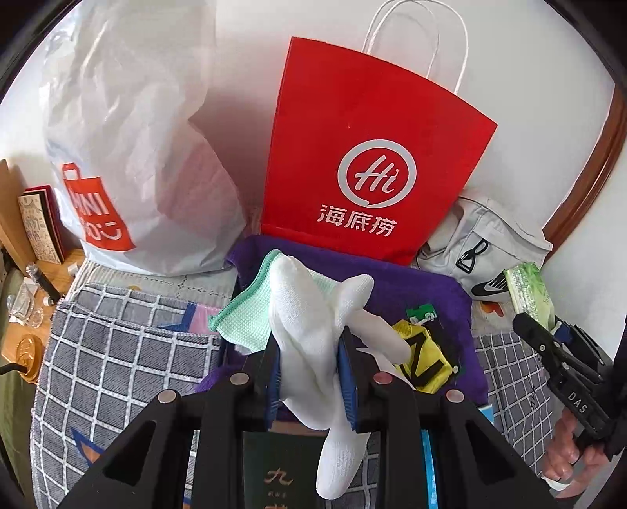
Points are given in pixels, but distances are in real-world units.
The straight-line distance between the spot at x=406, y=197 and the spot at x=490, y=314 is 13.2 inches.
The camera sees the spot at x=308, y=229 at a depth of 11.8 inches.
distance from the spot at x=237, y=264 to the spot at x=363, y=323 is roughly 6.9 inches
